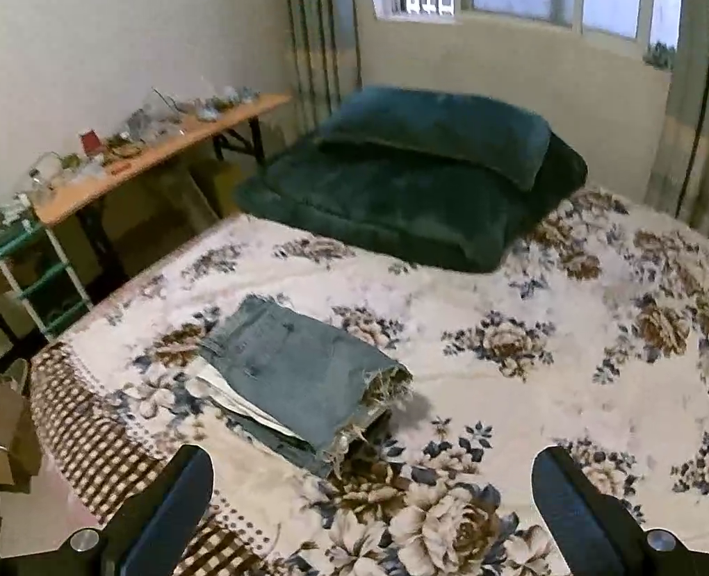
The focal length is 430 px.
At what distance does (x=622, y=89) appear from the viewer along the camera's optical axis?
5.201 ft

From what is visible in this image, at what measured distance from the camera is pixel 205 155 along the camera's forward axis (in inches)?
94.77

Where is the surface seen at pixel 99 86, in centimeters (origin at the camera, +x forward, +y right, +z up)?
(180.8, -136.6, 111.8)

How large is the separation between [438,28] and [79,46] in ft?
6.241

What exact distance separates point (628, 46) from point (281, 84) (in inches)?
84.26

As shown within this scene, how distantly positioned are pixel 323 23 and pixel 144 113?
45.25 inches

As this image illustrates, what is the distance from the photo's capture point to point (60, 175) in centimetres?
173.0

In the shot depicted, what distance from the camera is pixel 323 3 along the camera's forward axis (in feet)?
6.941

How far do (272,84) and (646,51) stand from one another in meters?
2.247

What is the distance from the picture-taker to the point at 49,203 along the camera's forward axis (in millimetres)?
1550

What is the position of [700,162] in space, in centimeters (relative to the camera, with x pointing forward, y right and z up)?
(142.5, 157.7, 63.4)

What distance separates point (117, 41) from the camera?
1.751 metres

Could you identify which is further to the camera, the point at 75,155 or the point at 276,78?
the point at 276,78

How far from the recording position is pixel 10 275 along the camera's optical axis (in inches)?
58.91

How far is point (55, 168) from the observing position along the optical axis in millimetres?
1786

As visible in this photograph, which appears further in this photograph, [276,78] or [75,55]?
[276,78]

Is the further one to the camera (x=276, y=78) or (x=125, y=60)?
(x=276, y=78)

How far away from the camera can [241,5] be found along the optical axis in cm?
216.9

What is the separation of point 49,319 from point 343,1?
2357 mm

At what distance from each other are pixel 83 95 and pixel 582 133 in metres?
2.579

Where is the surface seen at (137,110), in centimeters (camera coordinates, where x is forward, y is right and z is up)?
(204.0, -122.5, 103.3)
